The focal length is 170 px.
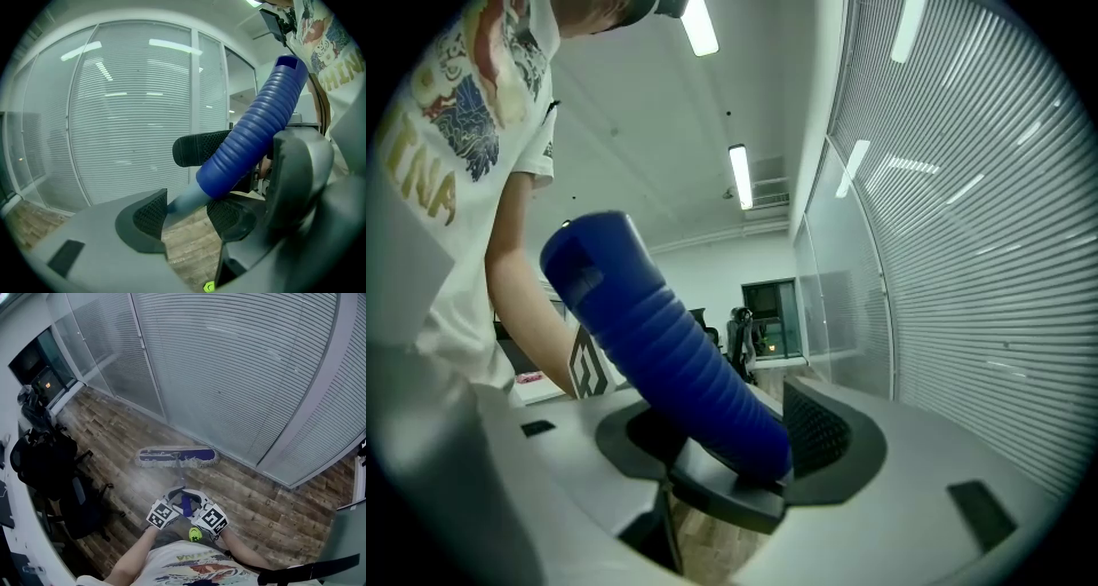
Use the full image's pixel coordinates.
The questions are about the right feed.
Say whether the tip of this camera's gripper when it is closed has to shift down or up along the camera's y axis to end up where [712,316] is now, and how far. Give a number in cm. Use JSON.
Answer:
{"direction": "down", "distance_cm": 49.9}

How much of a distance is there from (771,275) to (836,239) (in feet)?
7.762

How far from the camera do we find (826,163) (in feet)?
4.065

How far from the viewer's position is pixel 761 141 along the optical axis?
2206 millimetres

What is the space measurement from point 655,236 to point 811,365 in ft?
15.634

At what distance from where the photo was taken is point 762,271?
3880mm

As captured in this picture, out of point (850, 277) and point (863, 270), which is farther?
point (850, 277)

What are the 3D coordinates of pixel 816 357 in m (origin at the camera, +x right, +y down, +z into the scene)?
(1.458, 1.170, 2.846)

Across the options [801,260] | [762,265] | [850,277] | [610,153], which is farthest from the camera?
[762,265]

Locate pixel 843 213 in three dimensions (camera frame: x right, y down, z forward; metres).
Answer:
(0.905, -0.670, 1.229)

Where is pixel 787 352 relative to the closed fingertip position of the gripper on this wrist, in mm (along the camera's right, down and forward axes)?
(1249, 1357, 3803)

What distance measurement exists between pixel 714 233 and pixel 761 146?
207.5 cm

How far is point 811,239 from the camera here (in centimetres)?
225.6

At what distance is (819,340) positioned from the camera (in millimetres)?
2552

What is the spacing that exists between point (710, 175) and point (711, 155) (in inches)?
15.70

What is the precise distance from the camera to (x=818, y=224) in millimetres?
1874

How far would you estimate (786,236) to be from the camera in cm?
378.8

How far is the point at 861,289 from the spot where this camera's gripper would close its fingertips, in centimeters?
145.6

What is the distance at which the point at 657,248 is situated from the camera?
426.8cm

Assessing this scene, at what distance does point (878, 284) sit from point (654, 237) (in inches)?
181.68

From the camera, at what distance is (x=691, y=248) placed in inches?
166.30

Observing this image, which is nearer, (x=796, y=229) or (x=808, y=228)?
(x=808, y=228)

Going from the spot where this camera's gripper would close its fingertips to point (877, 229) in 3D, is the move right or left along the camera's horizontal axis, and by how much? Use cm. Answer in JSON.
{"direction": "right", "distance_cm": 88.0}

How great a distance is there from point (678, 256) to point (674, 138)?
2727mm

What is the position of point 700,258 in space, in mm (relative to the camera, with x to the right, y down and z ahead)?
(-872, -872, 4165)

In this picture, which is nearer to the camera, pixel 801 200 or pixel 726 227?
pixel 801 200

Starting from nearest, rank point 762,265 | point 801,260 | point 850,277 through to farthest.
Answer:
point 850,277
point 801,260
point 762,265
